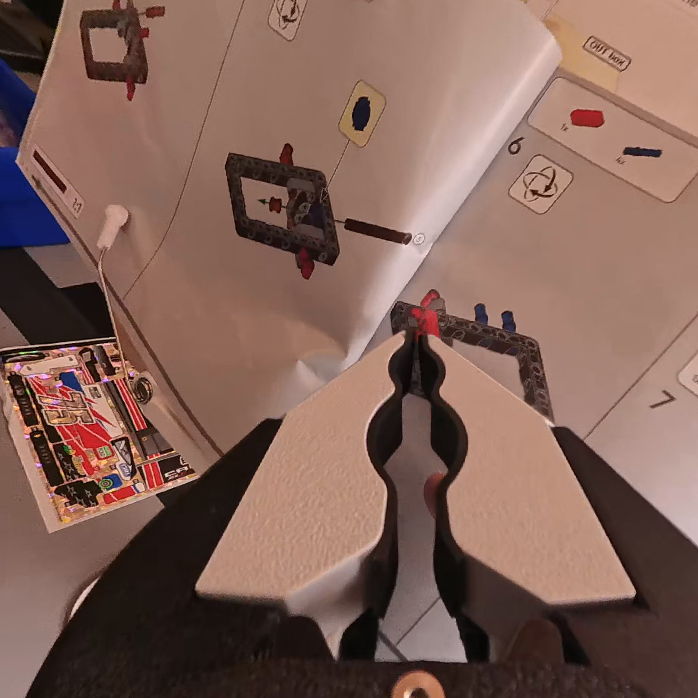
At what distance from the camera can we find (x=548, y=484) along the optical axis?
75 mm

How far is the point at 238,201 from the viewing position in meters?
0.20

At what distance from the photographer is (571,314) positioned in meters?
0.14

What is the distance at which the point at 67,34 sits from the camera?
0.28 m

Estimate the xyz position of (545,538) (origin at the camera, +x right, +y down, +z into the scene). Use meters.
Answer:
(0.031, 0.030, 0.066)

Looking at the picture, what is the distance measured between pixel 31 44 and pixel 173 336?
695 millimetres

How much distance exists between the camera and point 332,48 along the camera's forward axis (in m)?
0.17

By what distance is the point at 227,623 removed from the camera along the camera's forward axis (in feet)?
0.20

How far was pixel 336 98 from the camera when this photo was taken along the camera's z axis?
0.550 ft

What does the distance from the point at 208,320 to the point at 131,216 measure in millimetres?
75

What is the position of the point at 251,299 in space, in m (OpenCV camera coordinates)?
(-0.036, -0.018, 0.195)

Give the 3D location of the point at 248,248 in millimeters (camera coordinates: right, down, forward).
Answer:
(-37, -39, 197)

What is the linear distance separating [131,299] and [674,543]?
237 mm

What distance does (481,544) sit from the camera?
0.218 ft

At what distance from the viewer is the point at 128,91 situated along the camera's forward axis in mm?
243
